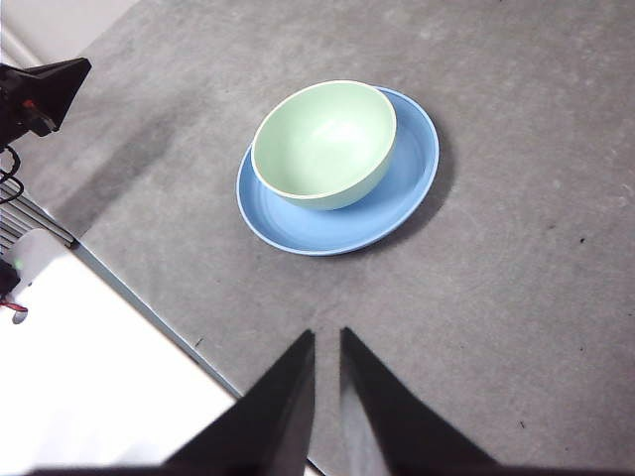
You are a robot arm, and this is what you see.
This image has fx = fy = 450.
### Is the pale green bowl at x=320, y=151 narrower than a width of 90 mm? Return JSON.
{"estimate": false}

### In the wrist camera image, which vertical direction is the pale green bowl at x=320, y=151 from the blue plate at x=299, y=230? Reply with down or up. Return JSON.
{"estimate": "up"}

